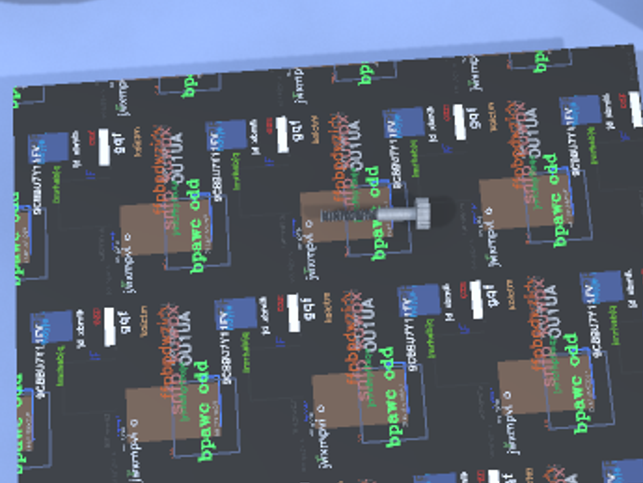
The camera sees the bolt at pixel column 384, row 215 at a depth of 247mm.
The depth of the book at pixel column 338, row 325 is 250mm.
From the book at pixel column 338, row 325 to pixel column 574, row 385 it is 73mm.
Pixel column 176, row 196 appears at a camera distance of 256mm.
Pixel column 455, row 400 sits 246mm from the camera.
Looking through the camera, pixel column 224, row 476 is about 245mm away.
